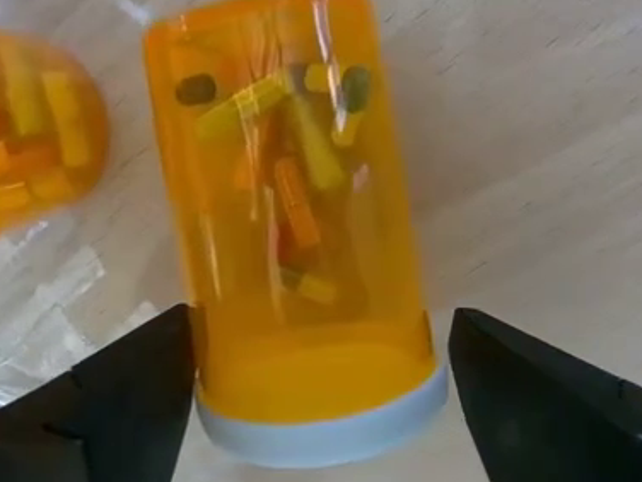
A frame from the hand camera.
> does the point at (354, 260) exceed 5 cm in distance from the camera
yes
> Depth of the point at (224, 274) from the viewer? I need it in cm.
9.2 cm
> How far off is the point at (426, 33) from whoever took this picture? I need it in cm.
10.7 cm
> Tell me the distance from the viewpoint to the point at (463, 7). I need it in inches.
4.2 in
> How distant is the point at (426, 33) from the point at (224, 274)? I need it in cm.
6.0 cm
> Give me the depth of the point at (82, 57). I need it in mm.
111 mm
